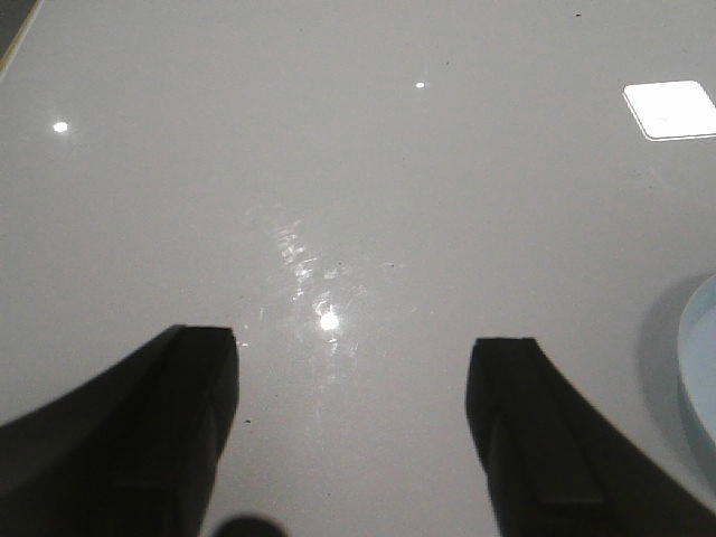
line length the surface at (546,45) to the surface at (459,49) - 9 centimeters
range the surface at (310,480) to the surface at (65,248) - 27 centimeters
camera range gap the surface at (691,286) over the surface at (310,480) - 6 centimeters
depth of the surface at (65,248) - 44 centimeters
